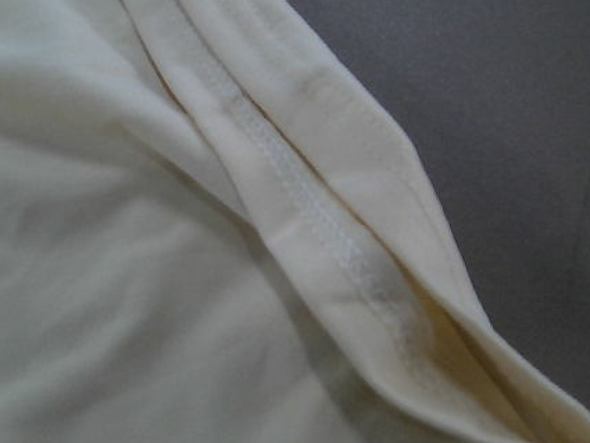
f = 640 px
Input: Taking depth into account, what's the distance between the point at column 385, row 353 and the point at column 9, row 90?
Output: 14.4 centimetres
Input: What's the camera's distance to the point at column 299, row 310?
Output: 17.8 centimetres
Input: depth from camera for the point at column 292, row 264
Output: 17.6 centimetres
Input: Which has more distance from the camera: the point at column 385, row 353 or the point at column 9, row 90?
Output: The point at column 9, row 90
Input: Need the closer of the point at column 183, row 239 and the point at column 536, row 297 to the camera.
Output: The point at column 536, row 297
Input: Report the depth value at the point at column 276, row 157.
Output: 18.8 centimetres
